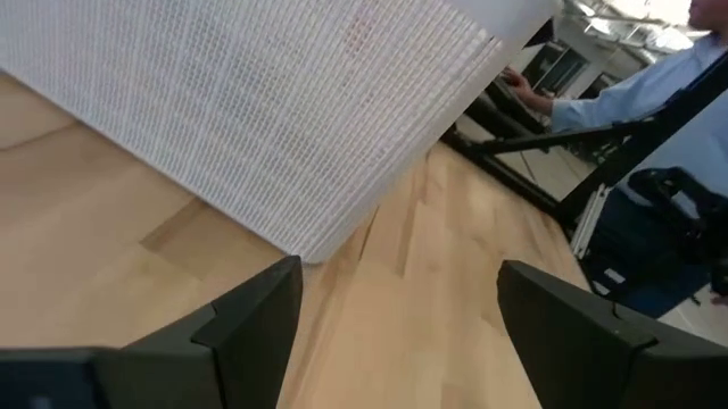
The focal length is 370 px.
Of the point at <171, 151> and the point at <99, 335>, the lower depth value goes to the point at <99, 335>.
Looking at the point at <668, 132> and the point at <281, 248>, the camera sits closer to the point at <281, 248>.
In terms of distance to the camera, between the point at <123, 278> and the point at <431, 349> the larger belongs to the point at <431, 349>.
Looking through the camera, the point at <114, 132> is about 230 mm away.
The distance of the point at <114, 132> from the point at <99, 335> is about 134 mm.
